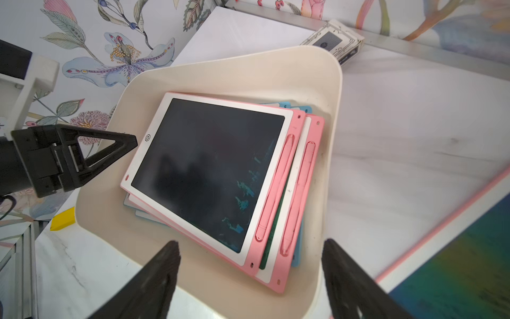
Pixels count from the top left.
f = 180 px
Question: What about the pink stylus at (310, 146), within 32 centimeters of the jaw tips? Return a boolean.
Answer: True

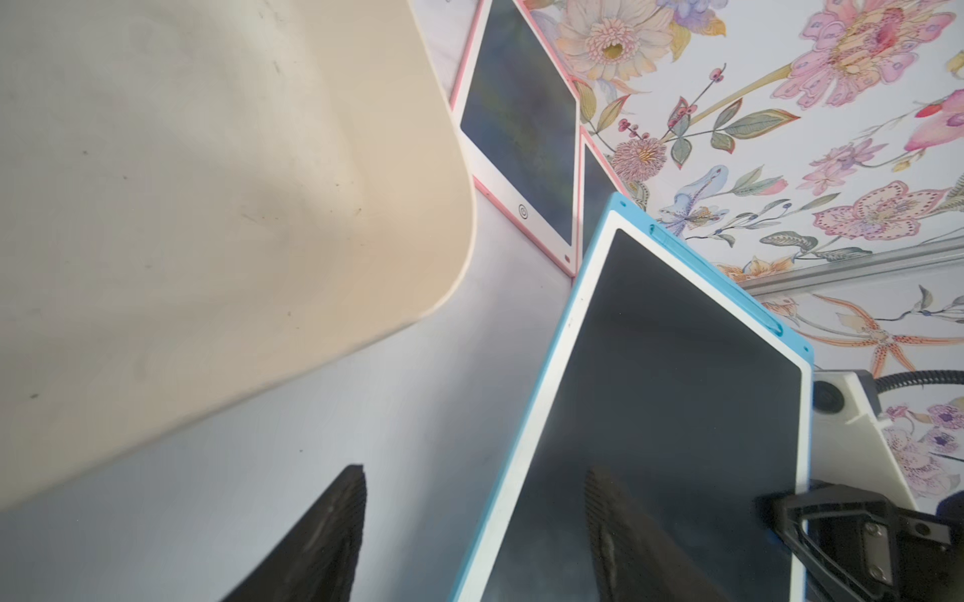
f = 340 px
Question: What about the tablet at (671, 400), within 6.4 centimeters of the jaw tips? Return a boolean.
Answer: False

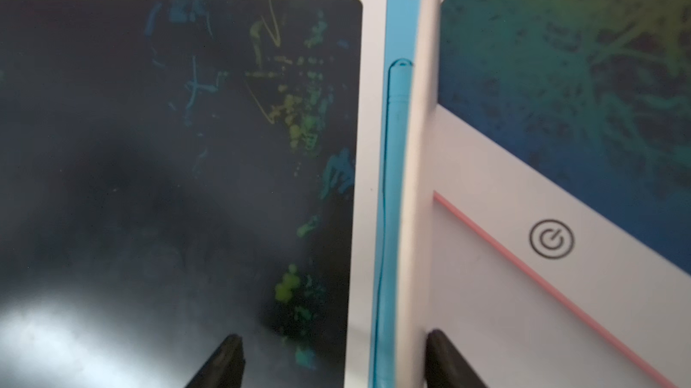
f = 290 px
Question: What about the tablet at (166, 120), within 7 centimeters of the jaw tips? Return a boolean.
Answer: False

